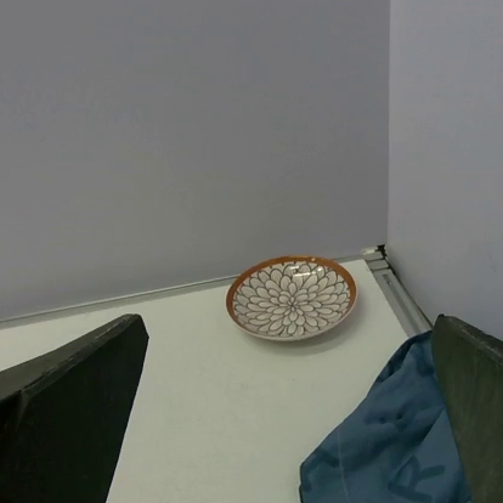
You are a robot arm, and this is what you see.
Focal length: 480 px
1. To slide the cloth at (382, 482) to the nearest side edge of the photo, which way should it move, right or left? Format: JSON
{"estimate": "right"}
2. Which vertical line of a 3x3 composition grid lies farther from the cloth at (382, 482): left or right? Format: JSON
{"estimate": "left"}
